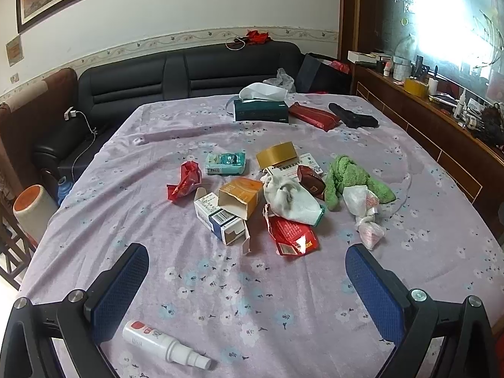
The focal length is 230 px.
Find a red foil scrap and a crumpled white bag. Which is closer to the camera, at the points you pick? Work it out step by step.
Red foil scrap: pixel (186, 181), depth ~ 38.2 cm
Crumpled white bag: pixel (291, 201), depth ~ 33.1 cm
Comparison: 33.1 < 38.2
Closer: crumpled white bag
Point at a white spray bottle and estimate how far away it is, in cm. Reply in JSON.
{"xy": [165, 341], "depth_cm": 18.4}
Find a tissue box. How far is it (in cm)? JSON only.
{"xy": [259, 108], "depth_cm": 59.2}
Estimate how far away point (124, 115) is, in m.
1.482
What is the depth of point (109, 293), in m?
0.069
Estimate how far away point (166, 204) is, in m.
0.384
